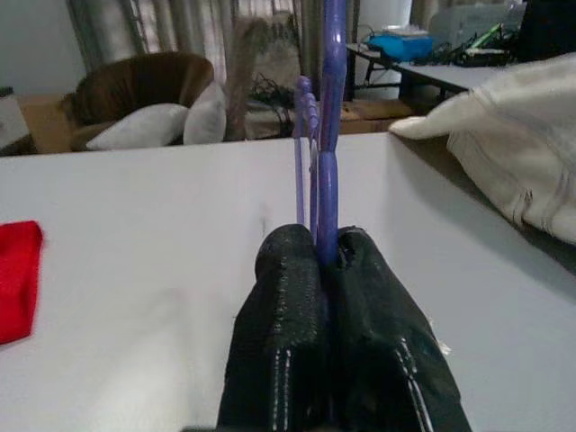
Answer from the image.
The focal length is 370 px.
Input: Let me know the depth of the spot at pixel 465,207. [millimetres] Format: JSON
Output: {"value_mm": 351}
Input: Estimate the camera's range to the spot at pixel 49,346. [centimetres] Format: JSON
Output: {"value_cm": 24.7}
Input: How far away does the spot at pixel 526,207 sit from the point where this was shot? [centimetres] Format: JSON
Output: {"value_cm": 30.5}
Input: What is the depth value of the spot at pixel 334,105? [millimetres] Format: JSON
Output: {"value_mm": 77}
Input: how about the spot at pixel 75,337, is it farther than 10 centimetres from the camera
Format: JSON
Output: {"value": true}
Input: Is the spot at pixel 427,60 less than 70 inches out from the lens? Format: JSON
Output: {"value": true}
